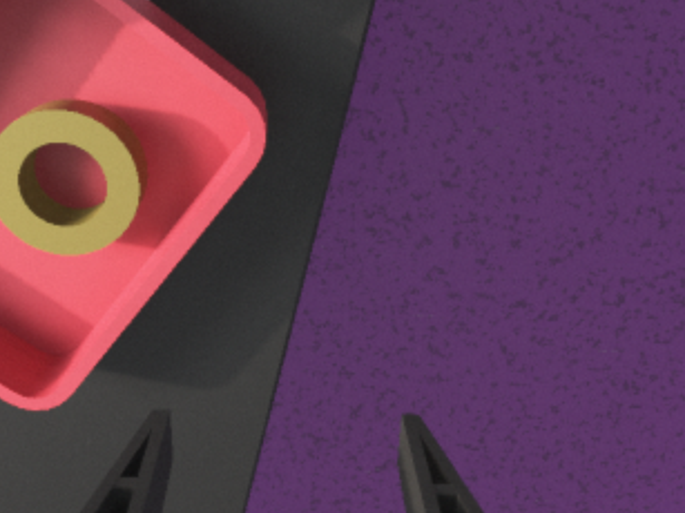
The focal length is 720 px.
### what is distance of the point at (375, 34) to the camera
a) 15 in
b) 34 in
b

### Work out which of the point at (438, 63) and the point at (509, 315) is closer to the camera.
a) the point at (509, 315)
b) the point at (438, 63)
b

### What is the distance between the camera and the point at (43, 139)?
a) 10 in
b) 5 in
c) 2 in
a

### Estimate the depth separation of the point at (438, 70) relative to the point at (54, 219).
a) 25 in
b) 48 in
c) 94 in
a

### Please estimate how far the point at (438, 70) lies from the point at (509, 315).
a) 7 in
b) 14 in
b

### depth from camera for the point at (36, 219)
a) 2 in
b) 5 in
c) 10 in
d) 1 in
c

